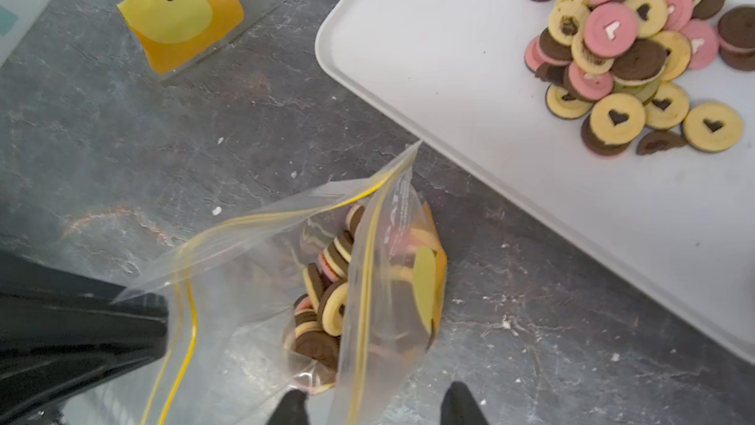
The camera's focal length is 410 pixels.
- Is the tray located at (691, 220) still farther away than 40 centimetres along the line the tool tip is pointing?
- No
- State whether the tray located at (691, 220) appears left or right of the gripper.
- Right
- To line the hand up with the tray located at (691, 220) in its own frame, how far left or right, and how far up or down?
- 20.2 centimetres to the right and 4.3 centimetres down
